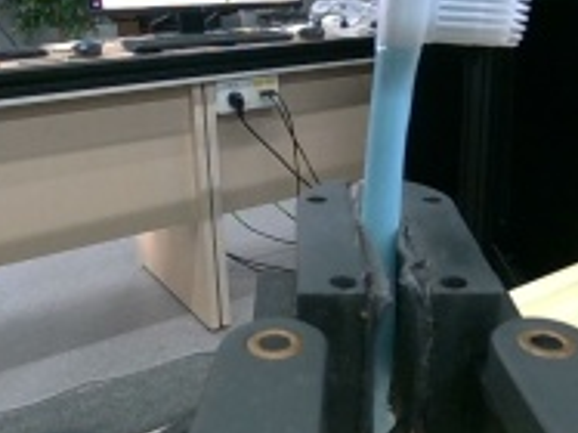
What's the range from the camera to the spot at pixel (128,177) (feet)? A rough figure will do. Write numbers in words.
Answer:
Five feet.
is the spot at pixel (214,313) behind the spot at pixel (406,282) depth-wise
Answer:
Yes.
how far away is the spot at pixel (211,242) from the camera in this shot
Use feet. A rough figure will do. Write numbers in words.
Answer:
Six feet.
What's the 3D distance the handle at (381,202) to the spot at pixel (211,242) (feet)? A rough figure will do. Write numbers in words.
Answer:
Six feet.
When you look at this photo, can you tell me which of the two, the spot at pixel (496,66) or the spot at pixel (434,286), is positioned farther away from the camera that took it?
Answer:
The spot at pixel (496,66).
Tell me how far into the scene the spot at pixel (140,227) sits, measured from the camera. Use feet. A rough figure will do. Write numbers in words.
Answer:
Five feet.
